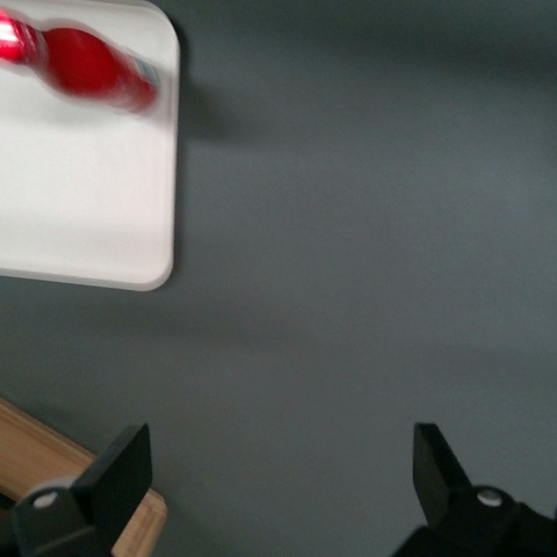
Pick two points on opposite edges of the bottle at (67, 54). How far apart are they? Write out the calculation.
Real span: about 4.3 cm
Endpoints: (51, 86), (80, 29)
Span in the image = sqrt((80 - 51)^2 + (86 - 29)^2) = 64 px
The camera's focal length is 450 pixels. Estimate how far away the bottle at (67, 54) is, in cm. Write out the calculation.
Depth = focal length * real span / span in the image = 450 * 4.3 / 64 = 30.2 cm
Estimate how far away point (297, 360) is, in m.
0.493
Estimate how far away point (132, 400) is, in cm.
50.7
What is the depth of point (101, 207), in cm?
44.7
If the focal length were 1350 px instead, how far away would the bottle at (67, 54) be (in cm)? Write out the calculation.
Depth = focal length * real span / span in the image = 1350 * 4.3 / 64 = 90.7 cm
